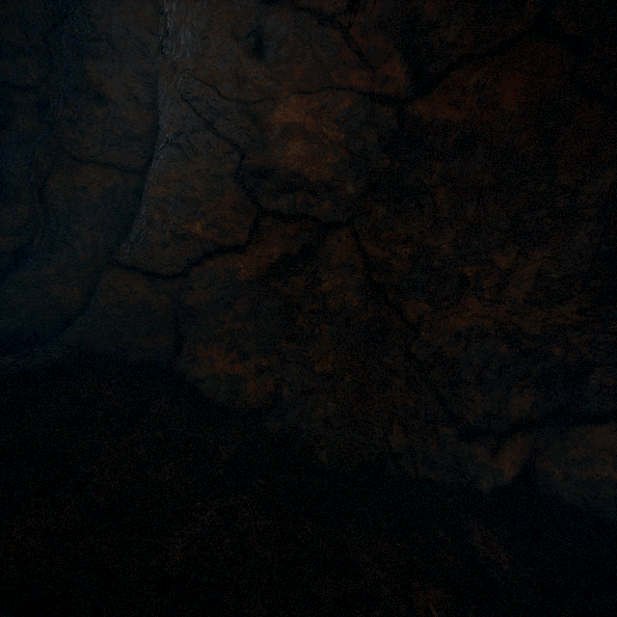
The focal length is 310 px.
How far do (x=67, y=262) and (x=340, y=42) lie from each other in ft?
14.0

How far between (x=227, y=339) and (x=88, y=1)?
14.5 ft

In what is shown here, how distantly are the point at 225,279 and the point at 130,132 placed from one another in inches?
96.2

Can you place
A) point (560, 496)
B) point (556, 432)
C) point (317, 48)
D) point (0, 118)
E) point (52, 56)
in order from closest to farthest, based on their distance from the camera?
point (317, 48)
point (560, 496)
point (556, 432)
point (52, 56)
point (0, 118)

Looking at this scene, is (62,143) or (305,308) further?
(62,143)

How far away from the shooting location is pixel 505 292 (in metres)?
3.76

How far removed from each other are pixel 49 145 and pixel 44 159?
8.6 inches

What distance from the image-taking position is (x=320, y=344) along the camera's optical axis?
3662 millimetres

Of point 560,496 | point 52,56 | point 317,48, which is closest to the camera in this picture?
point 317,48

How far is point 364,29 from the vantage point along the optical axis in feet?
10.5

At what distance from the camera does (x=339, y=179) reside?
3877mm

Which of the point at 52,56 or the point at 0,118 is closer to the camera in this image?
the point at 52,56

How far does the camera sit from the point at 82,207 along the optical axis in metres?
4.23

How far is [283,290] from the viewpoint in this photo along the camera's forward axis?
13.1 feet

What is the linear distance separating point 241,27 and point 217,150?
129 cm

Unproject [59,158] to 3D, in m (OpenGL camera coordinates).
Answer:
(-3.42, 2.06, -4.23)

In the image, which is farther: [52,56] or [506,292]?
[52,56]

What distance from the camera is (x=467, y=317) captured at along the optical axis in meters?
3.94

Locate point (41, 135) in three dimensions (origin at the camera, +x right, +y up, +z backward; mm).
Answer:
(-3784, 2456, -4379)

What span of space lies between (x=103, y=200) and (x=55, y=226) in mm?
826

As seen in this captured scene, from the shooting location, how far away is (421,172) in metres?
3.64

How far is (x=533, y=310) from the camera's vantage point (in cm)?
376

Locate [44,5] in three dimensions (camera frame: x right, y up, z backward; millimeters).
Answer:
(-3374, 3879, -3947)
